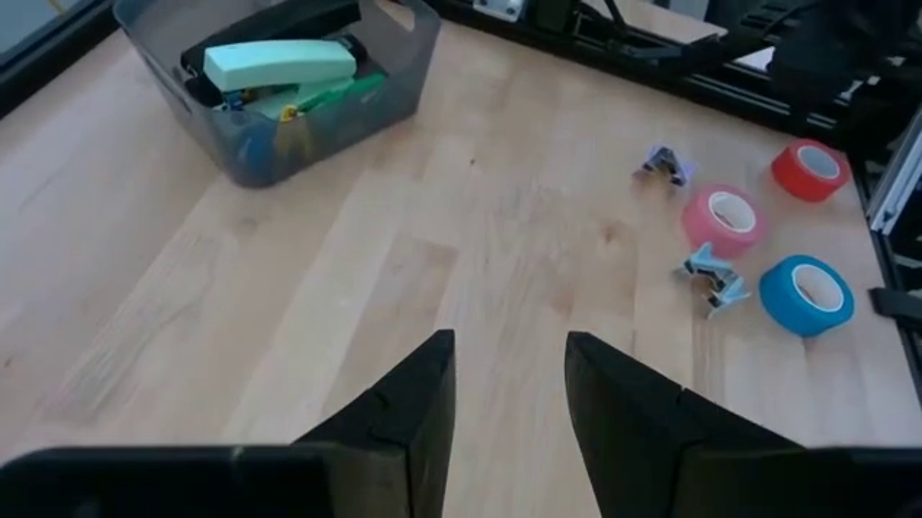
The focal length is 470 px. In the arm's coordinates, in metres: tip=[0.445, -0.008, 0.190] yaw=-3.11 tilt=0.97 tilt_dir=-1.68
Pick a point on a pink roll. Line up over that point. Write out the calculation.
Pink roll: pixel (721, 217)
Where the gripper would land: (415, 486)
Offset right in the image ≈ 0.241 m
Offset up in the image ≈ 0.210 m
Image right, in the arm's axes = (cos(yaw), sin(yaw)) = (cos(-3.11), sin(-3.11)) = (-1.000, -0.032)
Image up, in the arm's axes = (-sin(yaw), cos(yaw)) = (0.032, -1.000)
Move = offset right × image right + offset up × image up = 0.241 × (-1.000, -0.032) + 0.210 × (0.032, -1.000) = (-0.234, -0.218) m
New position = tip + move = (0.445, -0.008) + (-0.234, -0.218) = (0.211, -0.226) m
Length of the move = √((-0.234)² + (-0.218)²) = 0.320 m
Lined up before the move (within 0.02 m)? 0.320 ≥ 0.02, so no
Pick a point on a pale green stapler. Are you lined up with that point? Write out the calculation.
Pale green stapler: pixel (281, 65)
Where the gripper would land: (415, 486)
Offset right in the image ≈ -0.124 m
Offset up in the image ≈ 0.271 m
Image right, in the arm's axes = (cos(yaw), sin(yaw)) = (cos(-3.11), sin(-3.11)) = (-1.000, -0.032)
Image up, in the arm's axes = (-sin(yaw), cos(yaw)) = (0.032, -1.000)
Move = offset right × image right + offset up × image up = -0.124 × (-1.000, -0.032) + 0.271 × (0.032, -1.000) = (0.133, -0.267) m
New position = tip + move = (0.445, -0.008) + (0.133, -0.267) = (0.578, -0.275) m
Length of the move = √(0.133² + (-0.267)²) = 0.298 m
Lined up (within 0.02 m)? 0.298 ≥ 0.02, so no
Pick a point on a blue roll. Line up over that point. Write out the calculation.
Blue roll: pixel (804, 292)
Where the gripper would land: (415, 486)
Offset right in the image ≈ 0.293 m
Offset up in the image ≈ 0.142 m
Image right, in the arm's axes = (cos(yaw), sin(yaw)) = (cos(-3.11), sin(-3.11)) = (-1.000, -0.032)
Image up, in the arm's axes = (-sin(yaw), cos(yaw)) = (0.032, -1.000)
Move = offset right × image right + offset up × image up = 0.293 × (-1.000, -0.032) + 0.142 × (0.032, -1.000) = (-0.288, -0.151) m
New position = tip + move = (0.445, -0.008) + (-0.288, -0.151) = (0.157, -0.159) m
Length of the move = √((-0.288)² + (-0.151)²) = 0.325 m
Lined up before the move (within 0.02 m)? 0.325 ≥ 0.02, so no
